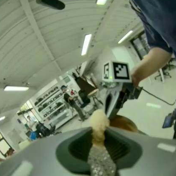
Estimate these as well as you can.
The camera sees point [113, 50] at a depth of 11.1 feet.
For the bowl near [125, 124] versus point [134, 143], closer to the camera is point [134, 143].
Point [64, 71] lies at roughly 11.9 feet from the camera.
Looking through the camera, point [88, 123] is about 6.4 feet away.
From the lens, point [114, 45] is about 11.3 feet away.
